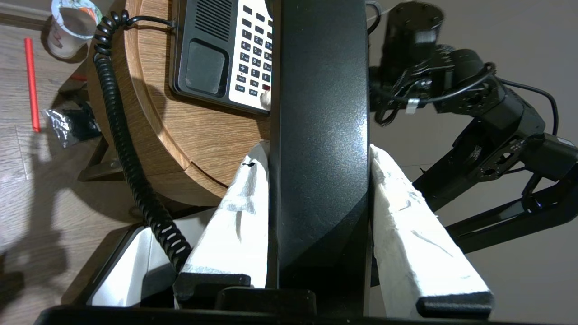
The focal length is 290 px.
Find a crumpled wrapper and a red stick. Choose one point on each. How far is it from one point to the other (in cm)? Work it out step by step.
Crumpled wrapper: at (72, 126), depth ≈ 76.9 cm
Red stick: at (31, 85), depth ≈ 71.4 cm
Gap in the image plane ≈ 11.6 cm
Depth gap = 76.9 - 71.4 = 5.5 cm
Straight-line distance = sqrt(gap in the image plane^2 + depth gap^2) = sqrt(11.6^2 + 5.5^2) = 12.8 cm
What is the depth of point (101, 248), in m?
0.80
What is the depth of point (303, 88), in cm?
9.5
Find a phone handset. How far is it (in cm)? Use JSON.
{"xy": [320, 113], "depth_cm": 9.4}
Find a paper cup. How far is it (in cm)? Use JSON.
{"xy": [72, 27], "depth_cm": 66.0}
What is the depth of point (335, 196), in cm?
9.2
